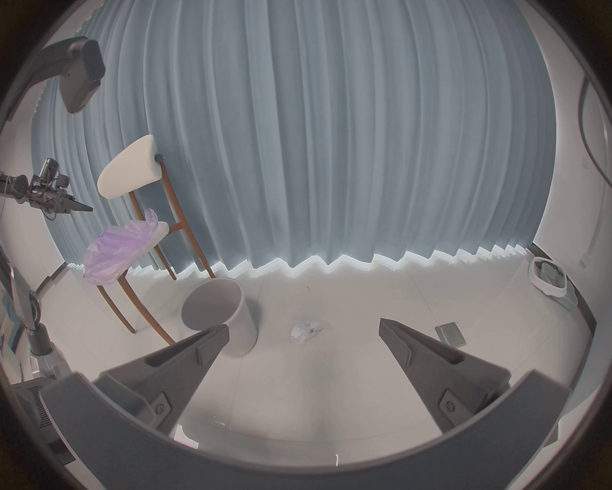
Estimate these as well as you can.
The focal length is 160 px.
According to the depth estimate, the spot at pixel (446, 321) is 546 mm from the camera.
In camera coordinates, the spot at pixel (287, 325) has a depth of 640 mm.
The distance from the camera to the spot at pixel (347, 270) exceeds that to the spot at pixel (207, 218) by 171 mm.
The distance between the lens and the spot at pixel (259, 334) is 604 mm.
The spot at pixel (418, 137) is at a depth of 539 mm.
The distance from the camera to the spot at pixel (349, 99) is 510 mm.
